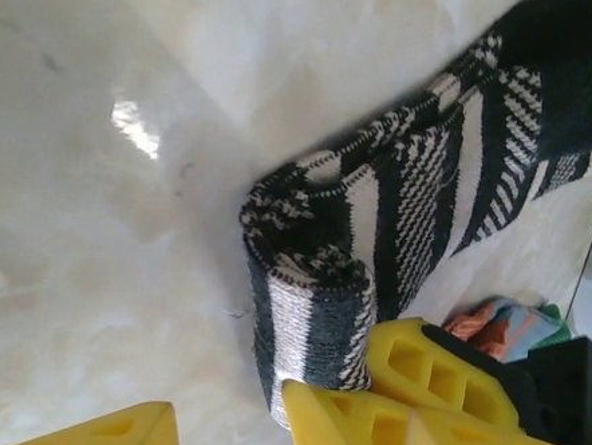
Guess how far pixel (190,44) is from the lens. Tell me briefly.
I'd estimate 96 mm.
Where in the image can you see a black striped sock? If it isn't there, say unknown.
(457,168)
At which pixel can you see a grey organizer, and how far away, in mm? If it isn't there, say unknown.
unknown
